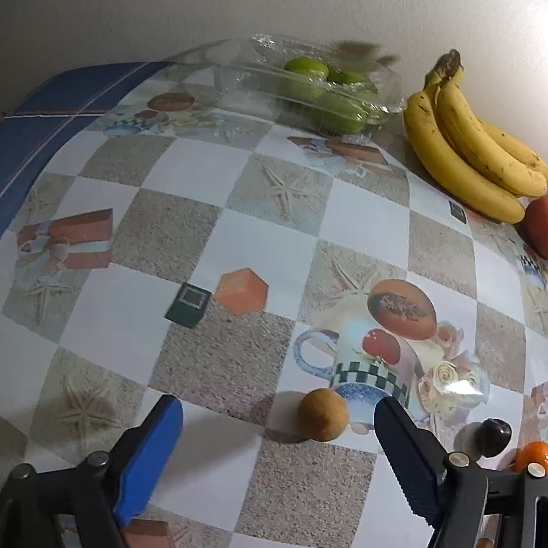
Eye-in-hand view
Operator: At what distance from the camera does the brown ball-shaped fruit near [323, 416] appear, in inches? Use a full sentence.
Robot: The depth of the brown ball-shaped fruit near [323, 416] is 5.2 in.
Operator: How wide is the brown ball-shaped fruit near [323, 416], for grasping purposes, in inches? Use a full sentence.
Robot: Side to side, the width of the brown ball-shaped fruit near [323, 416] is about 1.0 in.
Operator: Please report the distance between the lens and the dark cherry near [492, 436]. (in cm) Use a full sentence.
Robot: The dark cherry near [492, 436] appears at a camera distance of 14.2 cm.
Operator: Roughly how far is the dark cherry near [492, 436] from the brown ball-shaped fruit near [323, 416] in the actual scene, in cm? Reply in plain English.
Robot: Straight-line distance, the dark cherry near [492, 436] to the brown ball-shaped fruit near [323, 416]: 12.1 cm.
